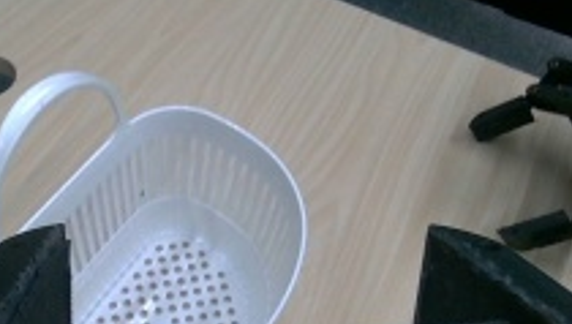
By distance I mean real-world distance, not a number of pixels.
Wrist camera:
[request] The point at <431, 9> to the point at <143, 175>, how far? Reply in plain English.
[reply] Close to 1427 mm.
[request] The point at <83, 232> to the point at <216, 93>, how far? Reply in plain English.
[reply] Close to 198 mm.
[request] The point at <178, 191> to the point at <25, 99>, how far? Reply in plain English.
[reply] Close to 141 mm.
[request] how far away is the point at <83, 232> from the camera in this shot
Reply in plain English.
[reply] 293 mm, roughly.
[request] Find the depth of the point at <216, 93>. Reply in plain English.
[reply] It's about 463 mm away.
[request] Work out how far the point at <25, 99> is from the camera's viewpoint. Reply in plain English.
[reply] It's 219 mm away.
